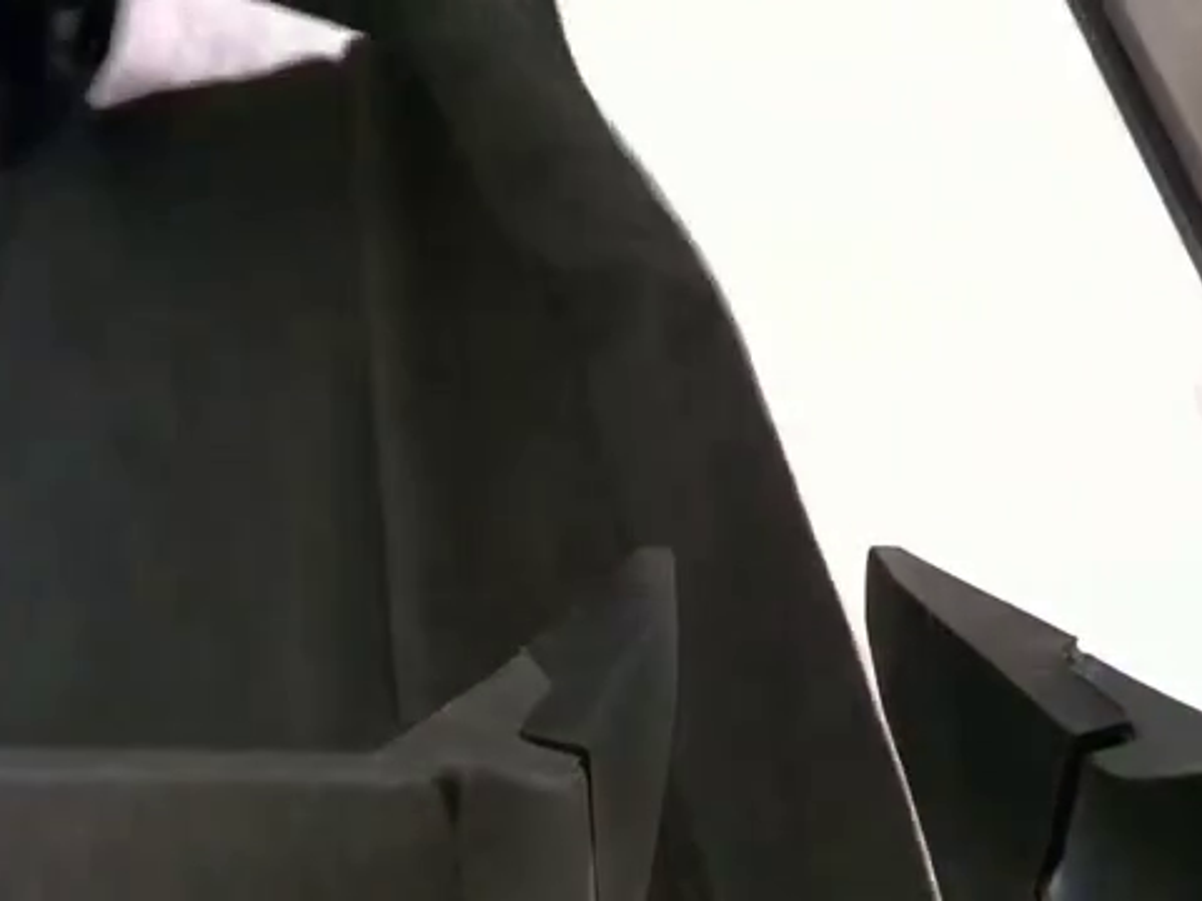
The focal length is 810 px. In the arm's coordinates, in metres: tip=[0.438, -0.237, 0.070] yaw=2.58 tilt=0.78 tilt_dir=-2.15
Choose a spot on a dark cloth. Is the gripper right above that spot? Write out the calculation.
Dark cloth: pixel (321, 389)
Going straight down, the gripper lands at: (747, 676)
Offset right in the picture: about -0.098 m
Offset up in the picture: about 0.067 m
Picture right, in the arm's axes = (cos(yaw), sin(yaw)) = (cos(2.58), sin(2.58)) = (-0.846, 0.533)
Picture up, in the arm's axes = (-sin(yaw), cos(yaw)) = (-0.533, -0.846)
Move = offset right * picture right + offset up * picture up = -0.098 * (-0.846, 0.533) + 0.067 * (-0.533, -0.846) = (0.047, -0.109) m
Target = tip + move = (0.438, -0.237) + (0.047, -0.109) = (0.485, -0.346) m
Distance to move = sqrt(0.047^2 + (-0.109)^2) = 0.119 m
Lined up (within 0.02 m)? 0.119 >= 0.02, so no
